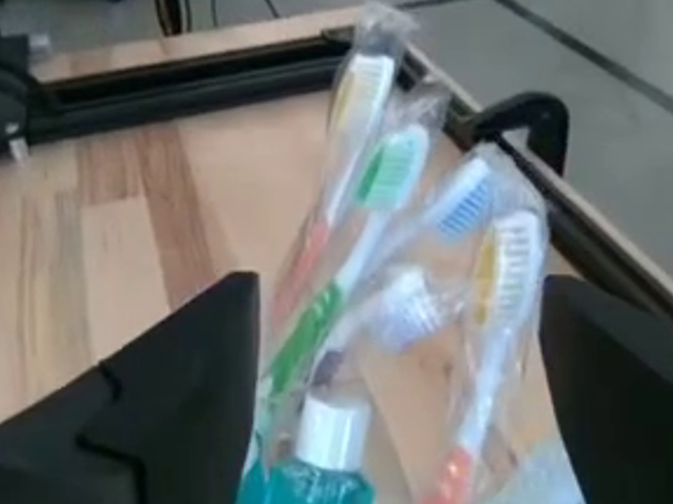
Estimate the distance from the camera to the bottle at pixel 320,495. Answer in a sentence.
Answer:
The distance between the lens and the bottle at pixel 320,495 is 24.3 cm.
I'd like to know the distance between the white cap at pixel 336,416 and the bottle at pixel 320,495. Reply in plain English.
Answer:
Straight-line distance, the white cap at pixel 336,416 to the bottle at pixel 320,495: 2.5 cm.
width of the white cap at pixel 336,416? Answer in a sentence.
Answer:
The white cap at pixel 336,416 measures 2.2 cm across.
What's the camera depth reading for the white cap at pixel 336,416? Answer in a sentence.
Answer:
The z-distance from the camera to the white cap at pixel 336,416 is 24.9 cm.
